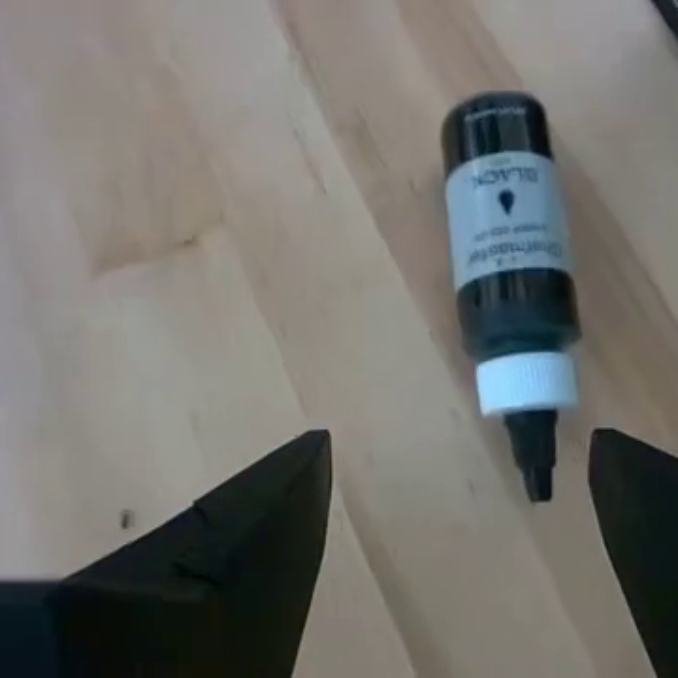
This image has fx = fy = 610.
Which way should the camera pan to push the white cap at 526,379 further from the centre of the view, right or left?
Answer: left
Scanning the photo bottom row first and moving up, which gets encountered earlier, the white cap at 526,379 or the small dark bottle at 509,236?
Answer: the white cap
